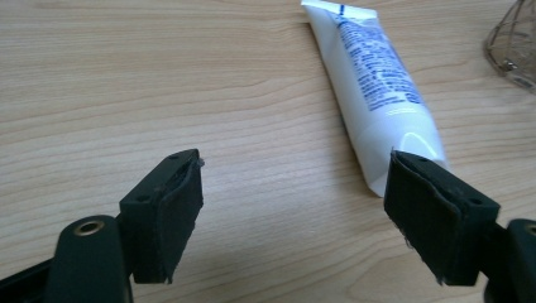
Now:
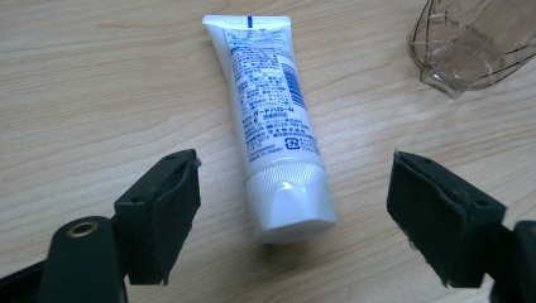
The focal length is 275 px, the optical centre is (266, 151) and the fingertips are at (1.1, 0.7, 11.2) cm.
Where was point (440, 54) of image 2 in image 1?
[523, 57]
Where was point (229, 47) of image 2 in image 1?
[335, 22]
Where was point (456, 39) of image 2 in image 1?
out of view
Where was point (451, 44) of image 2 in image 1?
[531, 51]
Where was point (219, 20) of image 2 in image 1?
[317, 3]
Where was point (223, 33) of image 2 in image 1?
[326, 12]
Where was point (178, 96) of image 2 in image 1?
[276, 63]
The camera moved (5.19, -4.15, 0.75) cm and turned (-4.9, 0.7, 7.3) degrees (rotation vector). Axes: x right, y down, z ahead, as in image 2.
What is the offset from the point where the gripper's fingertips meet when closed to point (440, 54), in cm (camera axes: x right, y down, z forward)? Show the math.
In image 1: (523, 57)
Lens distortion: small
Corrected for the turn = (523, 57) rotated by (4.9, -0.7, -7.3) degrees = (511, -2)
Parallax in x = 511 − 440 = 71 px
Pixels from centre = 511 − 266 = 245 px
Depth = (focal length × move right − pixels from centre × move ahead) / parallax = (275 × 5.19 − 245 × 0.75) / 71 = (1427.25 − 183.75) / 71 = 1243.5 / 71 = 17.5 cm
Right of the camera ≈ 11.2 cm
Down from the camera ≈ -6.2 cm
Offset = (right, down, depth) − fingertips = (11.2, -6.2, 17.5) − (1.1, 0.7, 11.2) = (10.1, -6.9, 6.3) cm
Is that point where the fingertips would close? no
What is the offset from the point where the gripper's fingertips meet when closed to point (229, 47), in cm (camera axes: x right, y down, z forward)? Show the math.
In image 1: (335, 22)
Lens distortion: small
Corrected for the turn = (335, 22) rotated by (4.9, -0.7, -7.3) degrees = (315, -16)
Parallax in x = 315 − 229 = 86 px
Pixels from centre = 315 − 266 = 49 px
Depth = (focal length × move right − pixels from centre × move ahead) / parallax = (275 × 5.19 − 49 × 0.75) / 86 = (1427.25 − 36.75) / 86 = 1390.5 / 86 = 16.2 cm
Right of the camera = (x − centre x) × depth / focal length = (229 − 266) × 16.2 / 275 = -2.2 cm
Down from the camera = (y − centre y) × depth / focal length = (47 − 151) × 16.2 / 275 = -6.1 cm
Offset = (right, down, depth) − fingertips = (-2.2, -6.1, 16.2) − (1.1, 0.7, 11.2) = (-3.3, -6.8, 5.0) cm
Is that point where the fingertips would close? no
